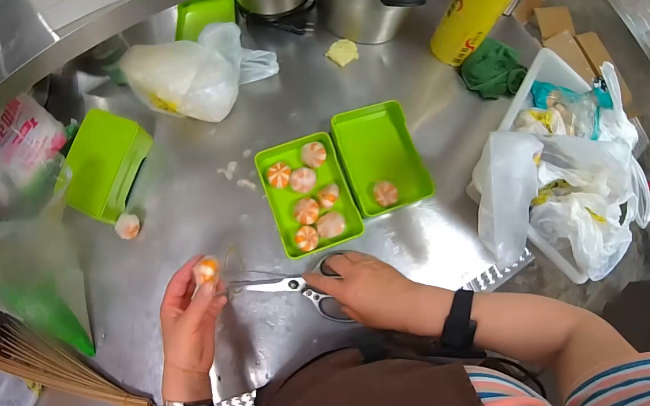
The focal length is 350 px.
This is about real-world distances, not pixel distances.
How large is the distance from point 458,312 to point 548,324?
0.331 ft

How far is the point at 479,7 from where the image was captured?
1.501 feet

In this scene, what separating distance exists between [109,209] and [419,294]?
1.503ft

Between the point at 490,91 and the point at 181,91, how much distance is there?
53.6 cm

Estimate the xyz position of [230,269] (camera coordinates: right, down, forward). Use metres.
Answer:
(-0.143, 0.102, 0.514)

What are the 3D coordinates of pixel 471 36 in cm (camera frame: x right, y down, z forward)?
(25.4, -28.5, 52.1)

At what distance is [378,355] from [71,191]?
49.8 centimetres

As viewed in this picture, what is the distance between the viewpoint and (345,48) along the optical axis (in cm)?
59.2

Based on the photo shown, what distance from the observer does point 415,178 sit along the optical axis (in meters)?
0.534

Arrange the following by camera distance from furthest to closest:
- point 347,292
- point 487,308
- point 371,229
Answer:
point 371,229 → point 347,292 → point 487,308

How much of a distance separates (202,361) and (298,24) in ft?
2.063

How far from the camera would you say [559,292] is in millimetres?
1296

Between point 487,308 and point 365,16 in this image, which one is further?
point 365,16

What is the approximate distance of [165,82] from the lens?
0.462m

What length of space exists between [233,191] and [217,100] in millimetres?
141

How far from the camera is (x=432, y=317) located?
36.1cm

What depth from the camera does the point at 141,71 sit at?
0.461 metres

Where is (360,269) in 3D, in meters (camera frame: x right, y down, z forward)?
(0.044, 0.083, 0.433)

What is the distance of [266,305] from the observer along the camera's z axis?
503 millimetres

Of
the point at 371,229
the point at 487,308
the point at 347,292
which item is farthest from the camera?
the point at 371,229

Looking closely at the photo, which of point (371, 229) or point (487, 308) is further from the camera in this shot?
point (371, 229)

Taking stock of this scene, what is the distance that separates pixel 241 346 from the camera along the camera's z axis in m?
0.512
